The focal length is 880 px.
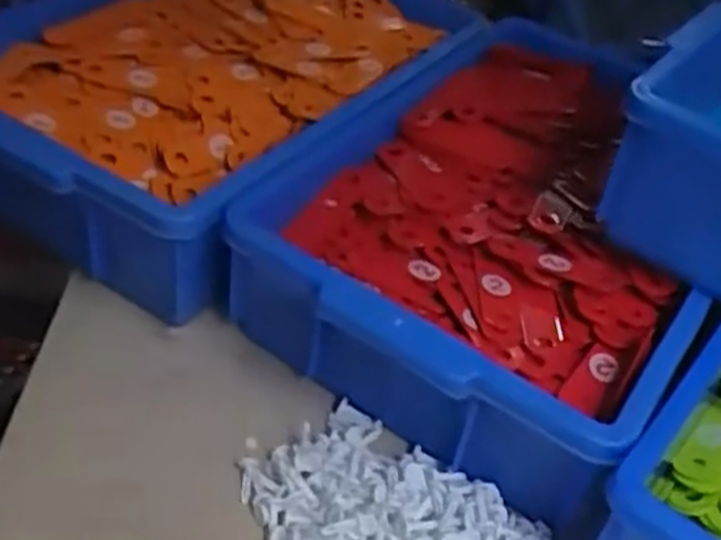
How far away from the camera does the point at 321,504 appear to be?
450 mm

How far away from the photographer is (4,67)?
56.8 cm

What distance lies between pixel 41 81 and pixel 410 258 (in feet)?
0.896

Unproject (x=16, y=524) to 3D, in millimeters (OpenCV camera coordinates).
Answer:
(-166, 123, 430)

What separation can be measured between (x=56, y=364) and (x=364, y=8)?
0.355 metres

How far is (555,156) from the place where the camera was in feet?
1.867

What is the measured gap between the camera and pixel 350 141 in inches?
21.37

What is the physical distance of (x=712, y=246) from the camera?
1.486ft

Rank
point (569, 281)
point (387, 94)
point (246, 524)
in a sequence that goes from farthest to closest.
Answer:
point (387, 94)
point (569, 281)
point (246, 524)

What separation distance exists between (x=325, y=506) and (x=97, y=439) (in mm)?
130

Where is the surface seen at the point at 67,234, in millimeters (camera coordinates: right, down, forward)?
(-172, -21, 518)

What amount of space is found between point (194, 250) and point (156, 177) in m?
0.079

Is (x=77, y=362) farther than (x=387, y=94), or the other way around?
(x=387, y=94)

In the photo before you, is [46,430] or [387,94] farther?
[387,94]

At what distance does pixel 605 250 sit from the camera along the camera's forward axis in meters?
0.512

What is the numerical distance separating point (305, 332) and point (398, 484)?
0.094 m

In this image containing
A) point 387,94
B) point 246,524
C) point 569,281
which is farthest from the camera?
point 387,94

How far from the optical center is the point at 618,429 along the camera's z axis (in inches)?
15.79

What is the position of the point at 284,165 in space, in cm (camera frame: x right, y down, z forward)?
(-4.4, -6.1, 51.1)

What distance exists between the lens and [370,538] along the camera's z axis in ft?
1.430

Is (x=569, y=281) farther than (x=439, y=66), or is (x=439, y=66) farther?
(x=439, y=66)

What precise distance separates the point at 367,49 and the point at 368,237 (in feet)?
0.577

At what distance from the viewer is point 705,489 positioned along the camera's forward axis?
0.454 m
